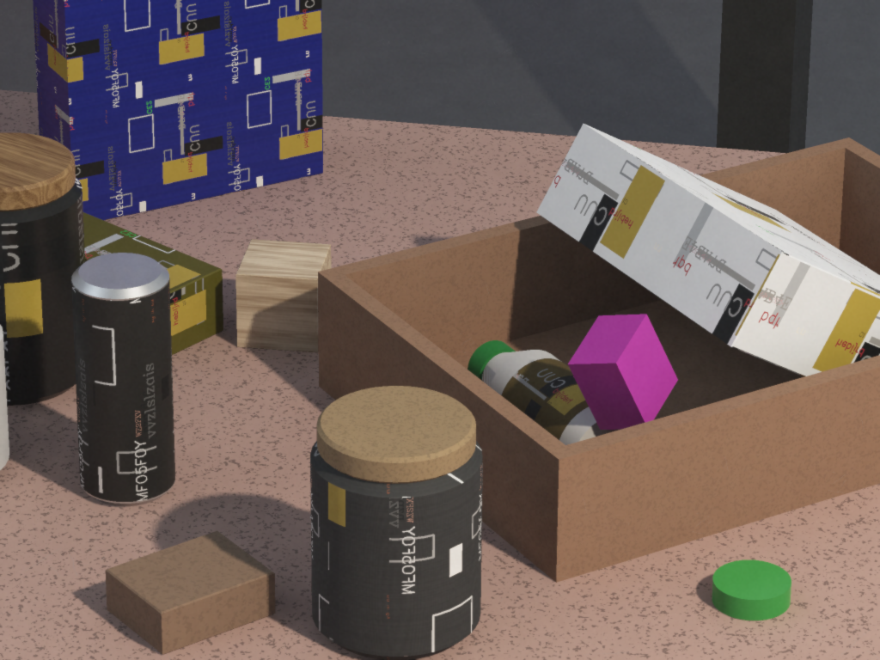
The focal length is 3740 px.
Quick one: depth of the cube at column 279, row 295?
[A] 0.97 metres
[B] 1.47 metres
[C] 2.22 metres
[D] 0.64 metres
[C] 2.22 metres
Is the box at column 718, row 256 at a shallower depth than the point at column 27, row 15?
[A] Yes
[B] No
[A] Yes
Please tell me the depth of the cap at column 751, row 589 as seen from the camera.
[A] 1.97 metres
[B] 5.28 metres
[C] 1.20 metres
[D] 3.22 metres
[A] 1.97 metres
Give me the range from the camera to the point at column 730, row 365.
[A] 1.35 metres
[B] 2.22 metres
[B] 2.22 metres
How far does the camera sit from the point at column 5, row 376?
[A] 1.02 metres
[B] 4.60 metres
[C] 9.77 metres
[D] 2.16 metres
[D] 2.16 metres
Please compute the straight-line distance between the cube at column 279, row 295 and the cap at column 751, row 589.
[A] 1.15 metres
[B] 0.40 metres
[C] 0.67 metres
[B] 0.40 metres
